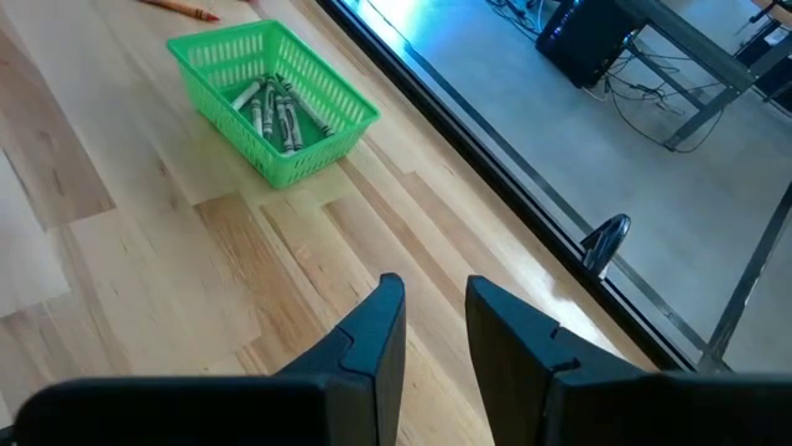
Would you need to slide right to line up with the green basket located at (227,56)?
No
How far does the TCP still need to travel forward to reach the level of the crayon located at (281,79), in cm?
34.1 centimetres
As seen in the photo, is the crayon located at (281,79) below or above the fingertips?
Above
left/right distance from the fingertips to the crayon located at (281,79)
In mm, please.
Left by 137 millimetres
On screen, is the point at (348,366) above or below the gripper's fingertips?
Below
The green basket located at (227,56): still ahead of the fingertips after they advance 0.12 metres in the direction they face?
Yes
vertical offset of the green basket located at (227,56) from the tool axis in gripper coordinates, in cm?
Up by 7.0 centimetres
